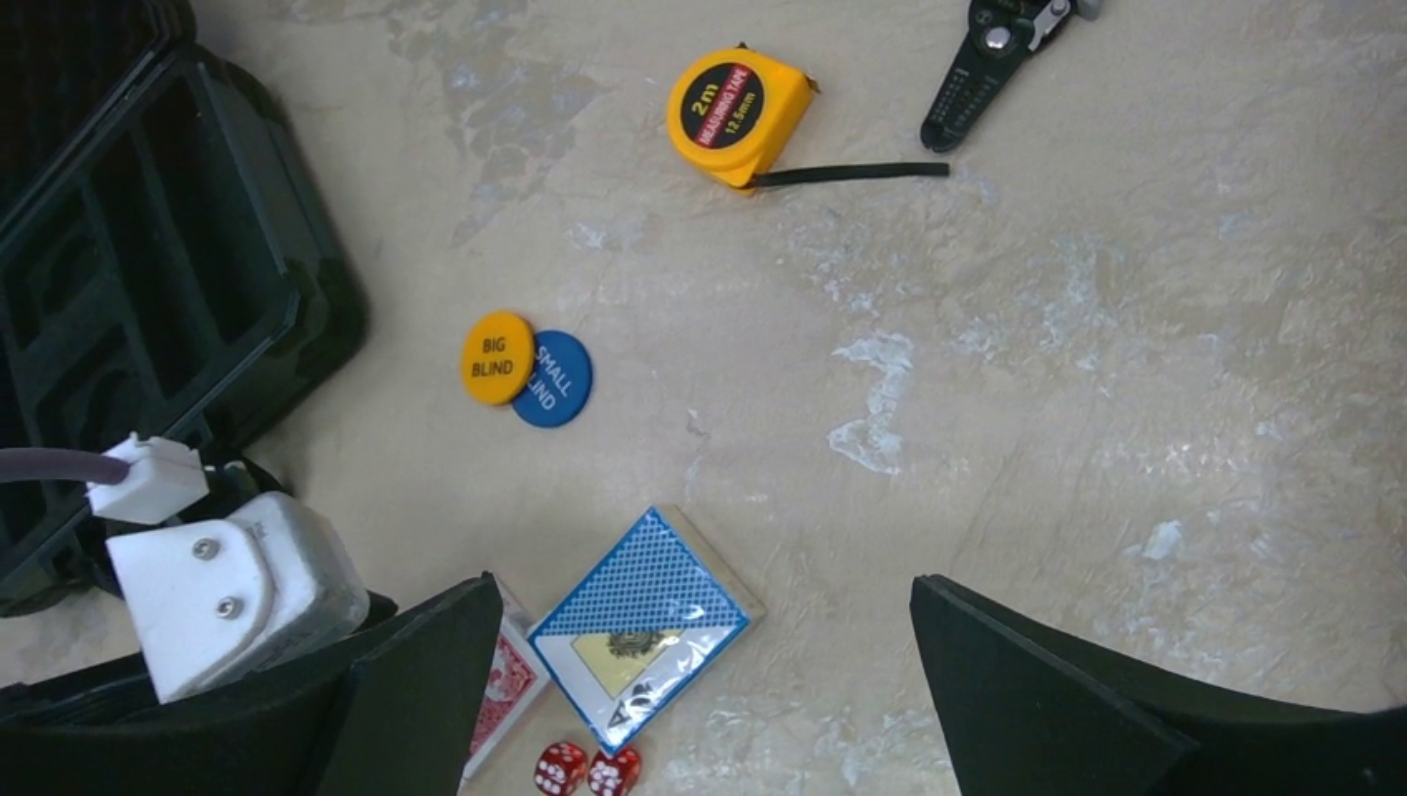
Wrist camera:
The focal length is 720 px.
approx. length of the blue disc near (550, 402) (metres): 0.047
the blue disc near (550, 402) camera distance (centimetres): 35.9
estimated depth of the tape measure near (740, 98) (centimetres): 31.7
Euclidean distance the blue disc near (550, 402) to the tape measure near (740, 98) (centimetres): 16.8
